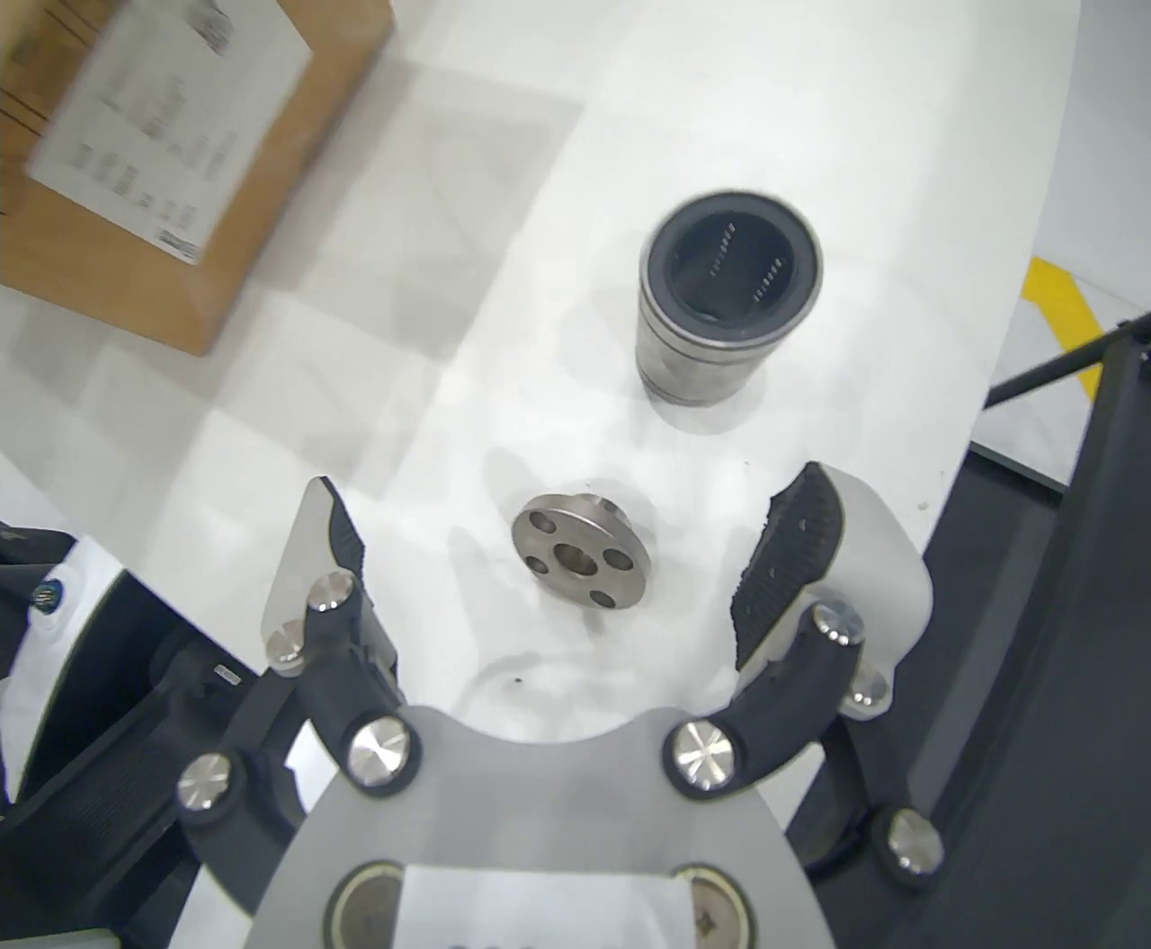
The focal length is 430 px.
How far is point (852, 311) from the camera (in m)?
0.180
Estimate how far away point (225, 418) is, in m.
0.227
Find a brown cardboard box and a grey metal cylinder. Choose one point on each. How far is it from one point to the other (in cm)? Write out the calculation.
Brown cardboard box: at (102, 278), depth: about 16.5 cm
Grey metal cylinder: at (733, 268), depth: about 13.8 cm
Difference in the image plane: about 25.2 cm
Depth difference = 16.5 - 13.8 = 2.7 cm
Distance = sqrt(difference in the image plane^2 + depth difference^2) = sqrt(25.2^2 + 2.7^2) = 25.3 cm
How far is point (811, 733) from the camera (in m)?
0.063
